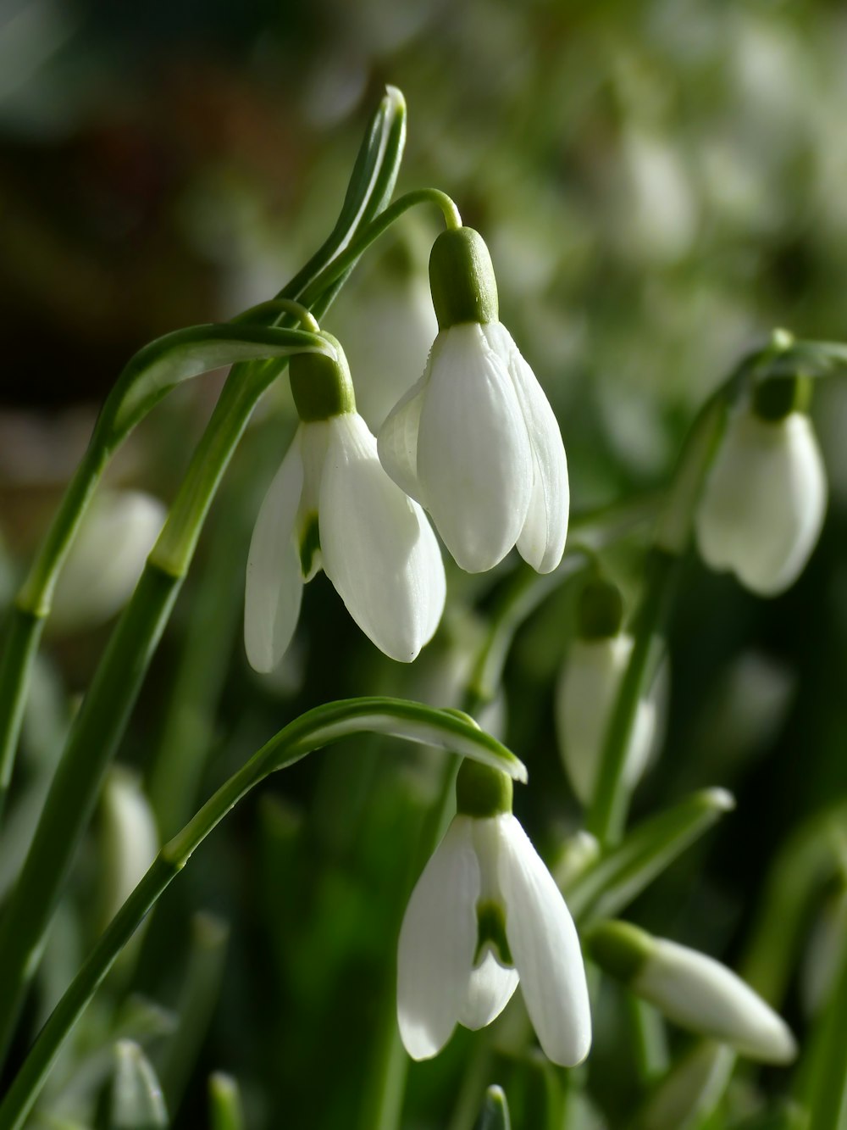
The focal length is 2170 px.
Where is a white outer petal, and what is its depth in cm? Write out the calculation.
Position in the image: (544, 460)
Opposite edges: (505, 326), (555, 566)
Span in pixels = √((555 - 505)² + (566 - 326)²) = 245 px
Real span ≈ 2.1 cm
Distance = focal length × real span / span in pixels = 2170 × 2.1 / 245 = 18.6 cm
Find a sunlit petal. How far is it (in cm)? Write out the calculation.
Position in the image: (473, 450)
Opposite edges: (462, 325), (483, 570)
Span in pixels = √((483 - 462)² + (570 - 325)²) = 246 px
Real span ≈ 2.0 cm
Distance = focal length × real span / span in pixels = 2170 × 2.0 / 246 = 17.6 cm
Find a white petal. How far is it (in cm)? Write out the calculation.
Position in the image: (545, 949)
Opposite edges: (508, 816), (574, 1065)
Span in pixels = √((574 - 508)² + (1065 - 816)²) = 258 px
Real span ≈ 2.1 cm
Distance = focal length × real span / span in pixels = 2170 × 2.1 / 258 = 17.7 cm
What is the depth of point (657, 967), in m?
0.225
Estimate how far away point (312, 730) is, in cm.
18.2
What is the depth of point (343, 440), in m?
0.183
